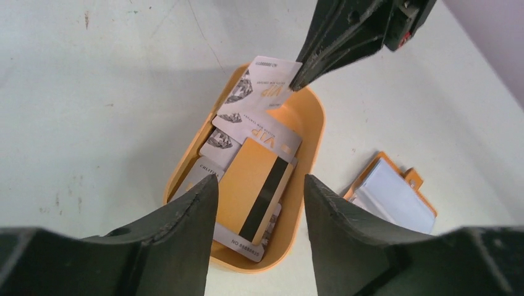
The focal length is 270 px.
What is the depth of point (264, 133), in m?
0.268
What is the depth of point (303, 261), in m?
0.239
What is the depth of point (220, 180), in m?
0.227
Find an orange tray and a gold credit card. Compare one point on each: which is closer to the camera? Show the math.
Orange tray: pixel (301, 115), depth ~ 29.3 cm
Gold credit card: pixel (251, 185), depth ~ 23.6 cm
Compare the depths: 23.6 < 29.3
Answer: gold credit card
